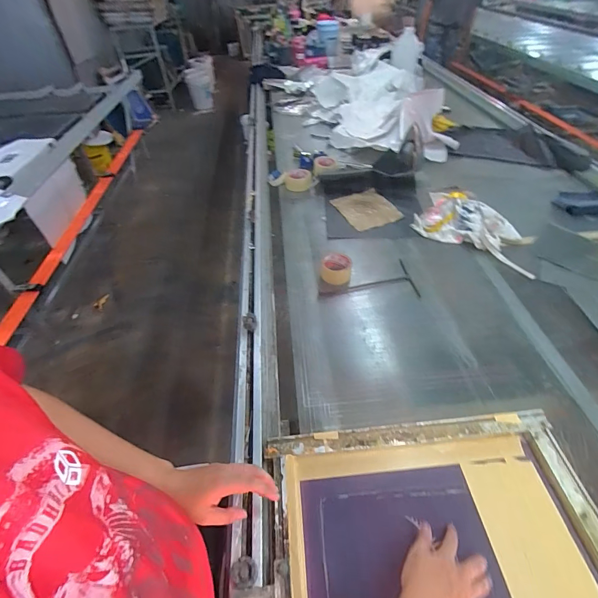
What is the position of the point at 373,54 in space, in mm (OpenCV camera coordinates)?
(469, -1544, 2123)

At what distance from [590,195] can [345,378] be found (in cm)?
111.8

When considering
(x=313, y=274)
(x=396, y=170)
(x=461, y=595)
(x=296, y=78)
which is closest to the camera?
(x=461, y=595)

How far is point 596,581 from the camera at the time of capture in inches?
20.00

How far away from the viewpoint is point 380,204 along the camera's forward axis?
1228 mm

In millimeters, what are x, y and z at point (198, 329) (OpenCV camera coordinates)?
(-529, 162, 1768)

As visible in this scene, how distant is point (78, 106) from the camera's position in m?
2.084

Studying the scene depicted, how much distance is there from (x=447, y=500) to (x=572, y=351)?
502 mm

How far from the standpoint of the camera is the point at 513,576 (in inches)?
20.65

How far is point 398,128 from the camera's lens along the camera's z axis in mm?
1502

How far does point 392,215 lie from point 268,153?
83.2 centimetres

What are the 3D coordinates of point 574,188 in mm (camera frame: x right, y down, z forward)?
(996, -402, 1216)

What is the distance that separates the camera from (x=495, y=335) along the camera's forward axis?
806mm

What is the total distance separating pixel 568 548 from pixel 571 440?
19.2cm

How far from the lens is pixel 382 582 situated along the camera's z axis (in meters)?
0.513

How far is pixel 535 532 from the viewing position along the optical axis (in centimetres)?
56.2

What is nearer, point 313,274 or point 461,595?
point 461,595

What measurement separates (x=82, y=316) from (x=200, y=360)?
2.390ft

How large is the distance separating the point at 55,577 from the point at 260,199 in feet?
3.903

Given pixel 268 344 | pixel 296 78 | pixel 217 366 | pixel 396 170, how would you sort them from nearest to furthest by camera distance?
pixel 268 344 → pixel 396 170 → pixel 217 366 → pixel 296 78

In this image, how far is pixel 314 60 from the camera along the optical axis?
2288mm

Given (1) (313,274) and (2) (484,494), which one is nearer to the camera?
(2) (484,494)

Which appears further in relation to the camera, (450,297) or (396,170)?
(396,170)
